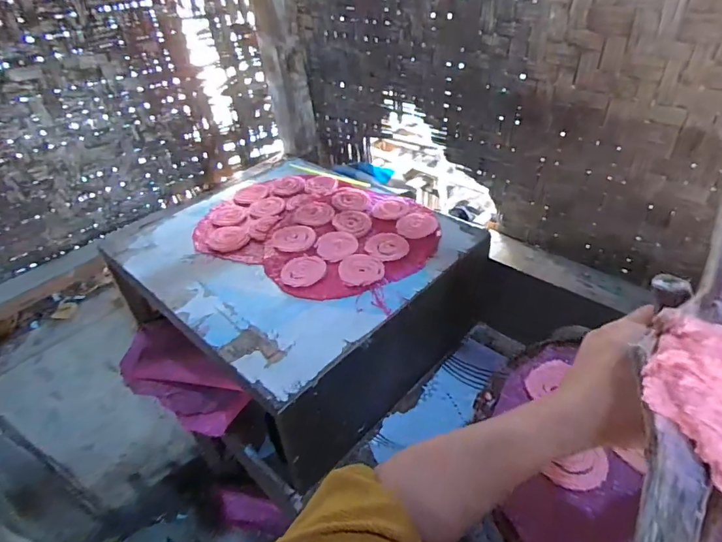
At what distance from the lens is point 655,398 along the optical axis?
0.243m

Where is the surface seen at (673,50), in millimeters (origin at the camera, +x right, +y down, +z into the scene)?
(473, -334, 672)

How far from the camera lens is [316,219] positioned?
936mm

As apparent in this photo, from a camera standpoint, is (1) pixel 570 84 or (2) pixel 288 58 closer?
(1) pixel 570 84

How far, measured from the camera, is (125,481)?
1.339 metres

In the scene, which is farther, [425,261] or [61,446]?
[61,446]

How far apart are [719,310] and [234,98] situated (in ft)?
4.252

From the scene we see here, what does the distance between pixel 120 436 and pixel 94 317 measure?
0.387m

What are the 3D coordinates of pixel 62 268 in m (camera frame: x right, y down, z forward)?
(-0.775, -0.006, 1.152)

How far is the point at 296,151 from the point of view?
143.3 centimetres

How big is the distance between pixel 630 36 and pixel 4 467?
1.582 meters

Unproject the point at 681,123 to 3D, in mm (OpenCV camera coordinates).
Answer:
(515, -237, 713)

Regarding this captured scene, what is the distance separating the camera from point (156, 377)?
3.060ft

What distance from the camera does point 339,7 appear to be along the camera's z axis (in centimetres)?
109.1

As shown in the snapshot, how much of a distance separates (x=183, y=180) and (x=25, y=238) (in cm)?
41.7

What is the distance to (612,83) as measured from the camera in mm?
750

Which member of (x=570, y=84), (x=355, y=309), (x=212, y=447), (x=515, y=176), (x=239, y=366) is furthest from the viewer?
(x=212, y=447)

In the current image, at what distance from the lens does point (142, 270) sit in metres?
0.865

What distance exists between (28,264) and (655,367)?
4.463 feet

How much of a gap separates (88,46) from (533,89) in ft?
3.291

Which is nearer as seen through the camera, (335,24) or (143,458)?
(335,24)

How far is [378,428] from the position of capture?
80.8cm

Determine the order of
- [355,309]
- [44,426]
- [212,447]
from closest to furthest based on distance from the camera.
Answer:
[355,309] < [44,426] < [212,447]
